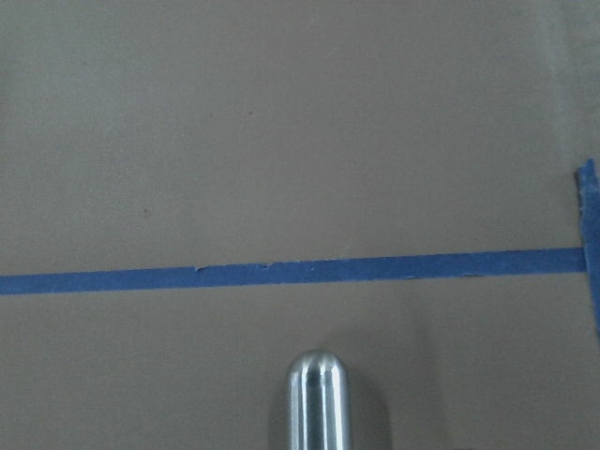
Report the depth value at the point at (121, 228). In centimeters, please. Approximately 21.7 centimeters.
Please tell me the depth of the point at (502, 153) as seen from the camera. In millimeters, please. 188 millimeters from the camera.
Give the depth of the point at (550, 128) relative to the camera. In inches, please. Depth: 7.3 inches.
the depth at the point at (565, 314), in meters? Roughly 0.167 meters from the viewpoint.
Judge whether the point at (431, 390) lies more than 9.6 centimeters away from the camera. yes
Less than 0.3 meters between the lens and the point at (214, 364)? yes
